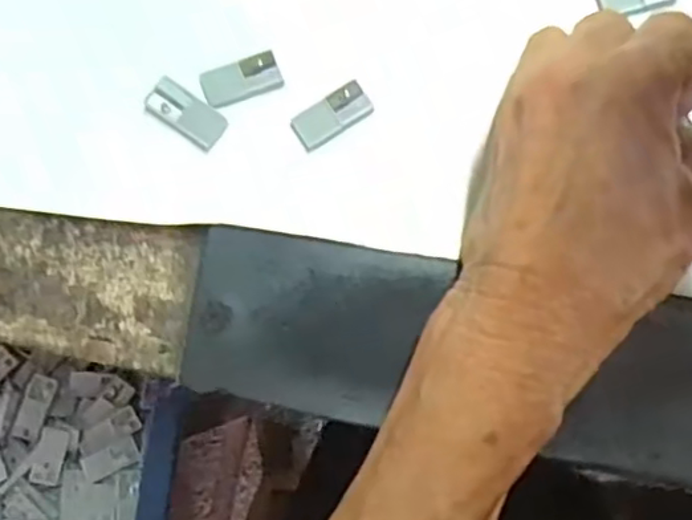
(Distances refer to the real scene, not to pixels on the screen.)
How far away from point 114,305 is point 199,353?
39mm

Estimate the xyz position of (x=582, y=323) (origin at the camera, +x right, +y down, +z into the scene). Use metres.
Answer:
(0.061, 0.016, 0.190)

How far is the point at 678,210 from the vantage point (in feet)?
0.65

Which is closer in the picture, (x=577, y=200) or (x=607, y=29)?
(x=577, y=200)

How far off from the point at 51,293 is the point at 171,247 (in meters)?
0.04

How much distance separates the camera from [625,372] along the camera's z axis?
234 mm

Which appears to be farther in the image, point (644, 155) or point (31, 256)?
point (31, 256)

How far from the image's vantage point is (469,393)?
0.20 meters

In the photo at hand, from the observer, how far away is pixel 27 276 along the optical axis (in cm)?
25.3

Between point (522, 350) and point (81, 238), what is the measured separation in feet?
0.51

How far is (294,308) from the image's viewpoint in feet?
0.76

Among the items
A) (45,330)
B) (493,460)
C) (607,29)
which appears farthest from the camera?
(45,330)

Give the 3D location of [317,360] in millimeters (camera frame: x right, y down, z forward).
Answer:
(-9, 31, 231)

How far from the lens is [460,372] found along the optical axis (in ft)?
0.65

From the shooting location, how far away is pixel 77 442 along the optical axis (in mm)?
378

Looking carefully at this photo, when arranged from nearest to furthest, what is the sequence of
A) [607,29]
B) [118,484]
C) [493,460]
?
1. [493,460]
2. [607,29]
3. [118,484]

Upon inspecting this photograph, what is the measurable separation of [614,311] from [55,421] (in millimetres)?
299

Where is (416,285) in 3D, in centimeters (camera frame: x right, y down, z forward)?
(2.3, 0.8, 24.0)

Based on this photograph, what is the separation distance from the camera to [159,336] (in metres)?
0.25

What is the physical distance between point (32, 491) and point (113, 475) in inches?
1.67

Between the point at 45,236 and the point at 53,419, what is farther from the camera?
the point at 53,419

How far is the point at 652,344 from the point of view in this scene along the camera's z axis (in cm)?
23.5
